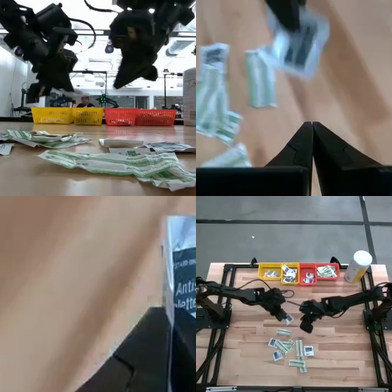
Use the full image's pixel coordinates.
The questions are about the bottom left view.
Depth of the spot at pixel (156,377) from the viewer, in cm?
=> It's about 6.8 cm away.
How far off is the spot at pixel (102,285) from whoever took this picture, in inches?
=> Somewhere near 7.2 in.
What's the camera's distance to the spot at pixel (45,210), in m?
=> Roughly 0.163 m from the viewpoint.
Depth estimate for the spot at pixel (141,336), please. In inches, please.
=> Its depth is about 3.4 in.
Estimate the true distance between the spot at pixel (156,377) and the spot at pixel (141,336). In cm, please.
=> Around 1.8 cm.
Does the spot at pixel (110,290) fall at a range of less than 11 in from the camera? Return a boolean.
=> true
